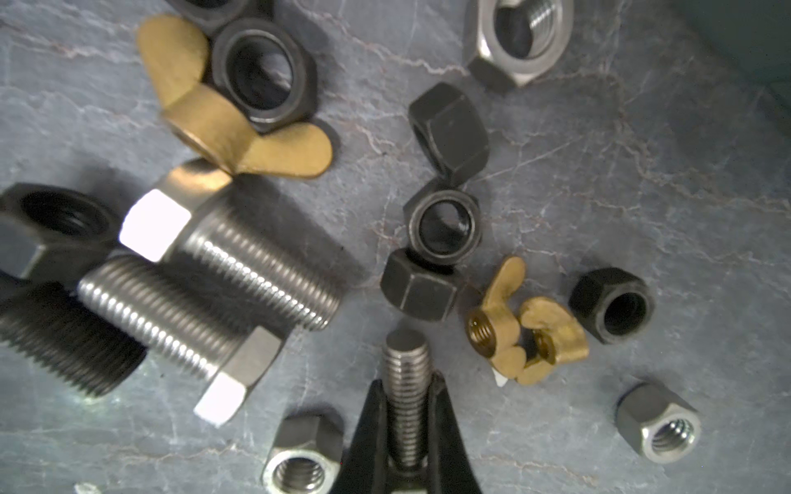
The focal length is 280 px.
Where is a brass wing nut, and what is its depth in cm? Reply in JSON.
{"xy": [201, 117], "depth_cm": 6.0}
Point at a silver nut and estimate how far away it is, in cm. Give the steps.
Pixel: (657, 422)
Opposite edges: (635, 450), (679, 397)
Size in the image = √((679 - 635)² + (450 - 397)²) = 69 px
Real size ≈ 2.6 cm
Distance from the camera = focal length × real size / size in the image = 280 × 2.6 / 69 = 10.6 cm
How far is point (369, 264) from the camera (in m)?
0.090
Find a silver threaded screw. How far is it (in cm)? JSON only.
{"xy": [408, 357], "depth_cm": 7.9}
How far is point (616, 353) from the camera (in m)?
0.108
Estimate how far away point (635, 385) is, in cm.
11.3
